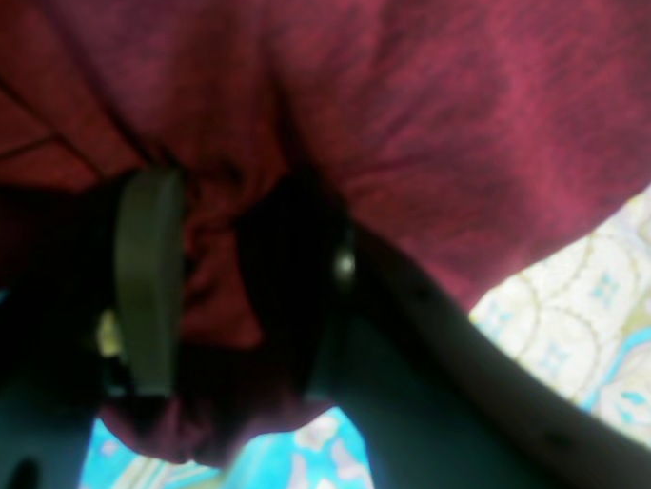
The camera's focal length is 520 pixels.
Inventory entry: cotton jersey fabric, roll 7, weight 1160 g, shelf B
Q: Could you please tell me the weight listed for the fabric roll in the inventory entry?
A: 1160 g
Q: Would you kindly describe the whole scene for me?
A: A blurry close-up shows dark red cloth, bunched up between the dark fingers of a gripper. Beneath it is a surface with a cream and bright blue pattern, visible at the bottom and on the right.
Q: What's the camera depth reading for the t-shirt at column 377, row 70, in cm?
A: approximately 12.0 centimetres
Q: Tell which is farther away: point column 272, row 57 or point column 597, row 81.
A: point column 597, row 81
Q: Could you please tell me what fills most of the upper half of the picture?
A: It is a piece of dark red fabric, possibly a garment.
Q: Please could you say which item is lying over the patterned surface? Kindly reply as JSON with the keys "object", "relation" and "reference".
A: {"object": "red cloth", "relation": "on", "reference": "patterned surface"}
